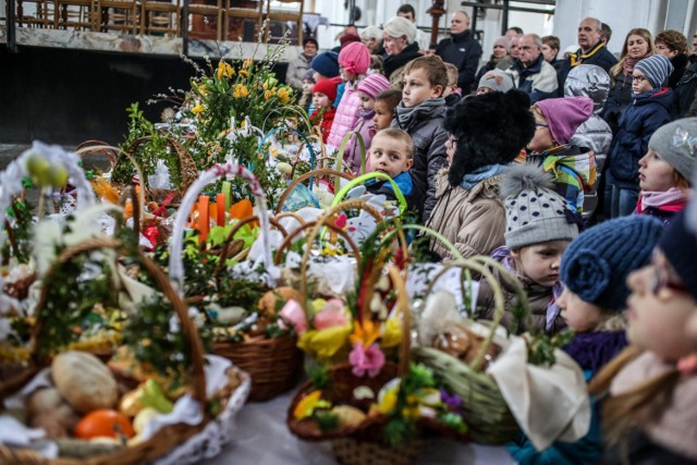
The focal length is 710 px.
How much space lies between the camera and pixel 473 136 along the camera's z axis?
272 centimetres

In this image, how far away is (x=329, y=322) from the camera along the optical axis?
4.83ft

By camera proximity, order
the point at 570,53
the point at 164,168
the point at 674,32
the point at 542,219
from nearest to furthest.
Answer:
the point at 542,219 → the point at 164,168 → the point at 674,32 → the point at 570,53

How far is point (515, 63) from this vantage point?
641cm

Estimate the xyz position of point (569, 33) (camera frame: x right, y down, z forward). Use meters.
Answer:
(2.76, -2.49, 8.87)

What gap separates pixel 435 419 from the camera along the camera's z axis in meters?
1.30

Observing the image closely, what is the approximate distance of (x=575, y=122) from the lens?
141 inches

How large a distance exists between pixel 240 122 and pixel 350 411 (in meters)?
2.47

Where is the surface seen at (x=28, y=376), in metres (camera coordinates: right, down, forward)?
(-0.58, 0.26, 1.28)

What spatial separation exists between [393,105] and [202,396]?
3164 mm

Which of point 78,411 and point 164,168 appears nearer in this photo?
point 78,411

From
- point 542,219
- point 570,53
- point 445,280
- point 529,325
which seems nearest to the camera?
point 529,325

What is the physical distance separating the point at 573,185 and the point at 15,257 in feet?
8.53

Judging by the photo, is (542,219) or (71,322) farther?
(542,219)

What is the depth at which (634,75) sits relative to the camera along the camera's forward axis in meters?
4.51

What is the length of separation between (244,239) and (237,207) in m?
0.19

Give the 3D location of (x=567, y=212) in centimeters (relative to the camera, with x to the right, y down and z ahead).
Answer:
(66, -6, 215)

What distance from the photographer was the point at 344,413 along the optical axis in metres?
1.32

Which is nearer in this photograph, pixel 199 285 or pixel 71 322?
pixel 71 322

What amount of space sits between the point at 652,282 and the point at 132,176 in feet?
8.31

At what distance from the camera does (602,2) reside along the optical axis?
25.3 feet

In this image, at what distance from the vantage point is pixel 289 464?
4.51 ft

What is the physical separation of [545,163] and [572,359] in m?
2.23
